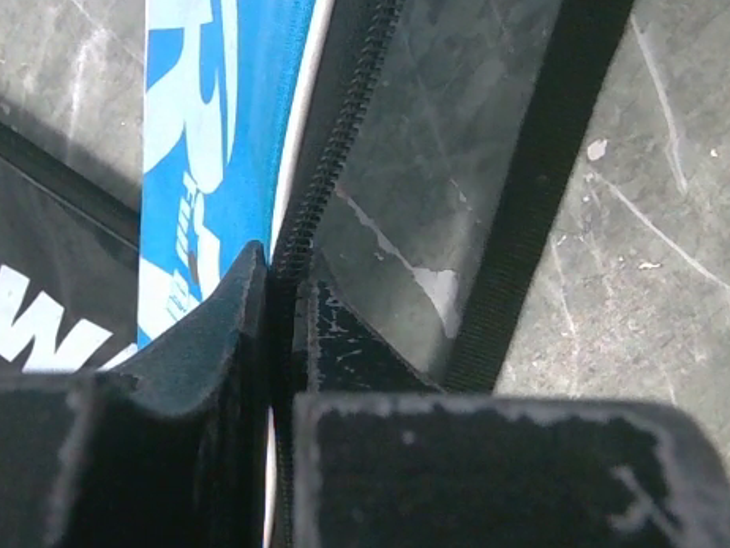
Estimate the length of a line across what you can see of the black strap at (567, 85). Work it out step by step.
Real span: about 2.2 cm
Edges: (539, 75), (596, 97)
Span in the image = sqrt((596 - 539)^2 + (97 - 75)^2) = 61 px
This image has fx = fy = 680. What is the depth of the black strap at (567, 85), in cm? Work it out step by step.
Distance = focal length * real span / span in the image = 680 * 2.2 / 61 = 24.5 cm
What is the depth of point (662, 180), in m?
0.24
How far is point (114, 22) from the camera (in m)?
0.30
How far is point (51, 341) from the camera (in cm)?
31.3
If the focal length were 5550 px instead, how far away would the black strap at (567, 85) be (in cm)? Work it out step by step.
Distance = focal length * real span / span in the image = 5550 * 2.2 / 61 = 200.2 cm
